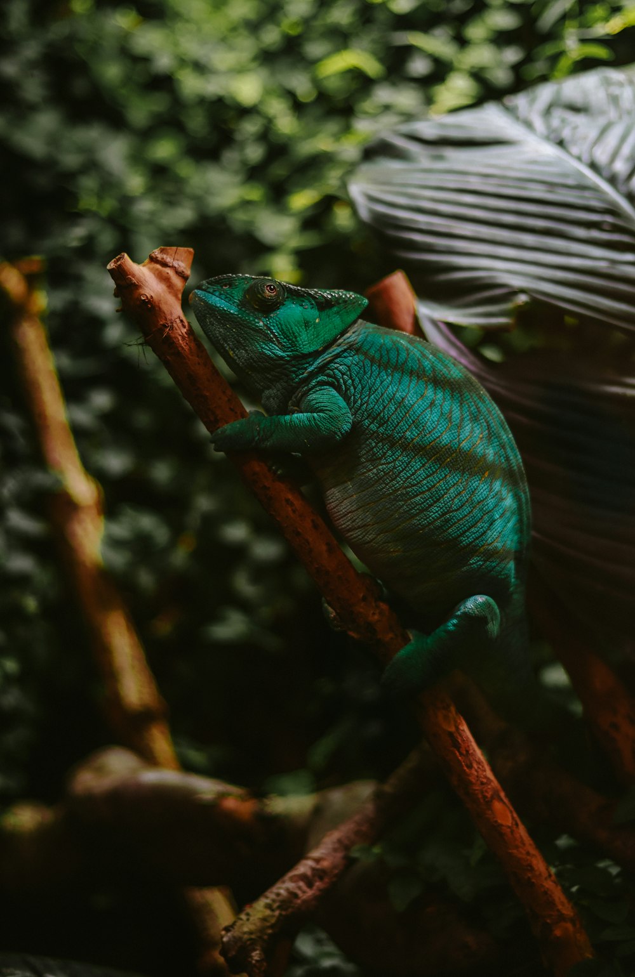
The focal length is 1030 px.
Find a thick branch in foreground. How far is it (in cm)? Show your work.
Location: (315, 873)
Edges: (229, 963), (421, 760)
Size in pixels = sqrt((421 - 229)^2 + (963 - 760)^2) = 279 px
True size ≈ 15.8 cm
Distance from the camera = focal length * true size / size in pixels = 1030 * 15.8 / 279 = 58.3 cm
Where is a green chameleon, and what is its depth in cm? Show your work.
Location: (390, 465)
Edges: (246, 275), (528, 679)
Size in pixels = sqrt((528 - 246)^2 + (679 - 275)^2) = 493 px
True size ≈ 25.6 cm
Distance from the camera = focal length * true size / size in pixels = 1030 * 25.6 / 493 = 53.5 cm
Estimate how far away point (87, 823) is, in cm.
82.5
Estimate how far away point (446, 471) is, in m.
0.53
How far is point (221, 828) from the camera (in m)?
0.73
